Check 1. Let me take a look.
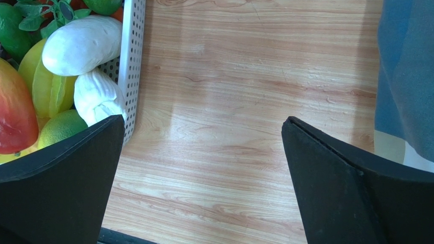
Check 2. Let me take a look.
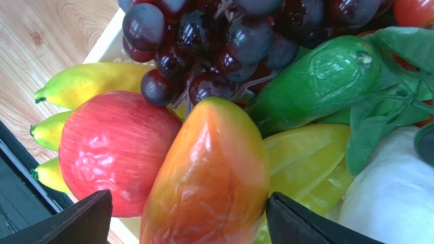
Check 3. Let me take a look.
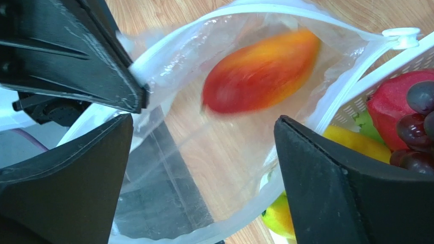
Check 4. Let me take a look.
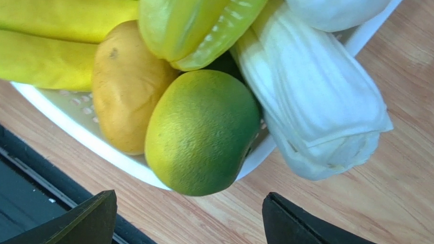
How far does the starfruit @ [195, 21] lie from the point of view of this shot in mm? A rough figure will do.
152
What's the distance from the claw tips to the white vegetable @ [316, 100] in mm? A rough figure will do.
74
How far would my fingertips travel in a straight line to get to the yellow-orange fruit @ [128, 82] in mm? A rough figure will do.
82
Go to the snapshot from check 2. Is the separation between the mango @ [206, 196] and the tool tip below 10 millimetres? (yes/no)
no
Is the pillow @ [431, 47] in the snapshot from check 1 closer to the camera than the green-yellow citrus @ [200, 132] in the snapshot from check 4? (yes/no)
no
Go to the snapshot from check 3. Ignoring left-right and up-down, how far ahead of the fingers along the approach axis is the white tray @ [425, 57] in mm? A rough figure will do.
83
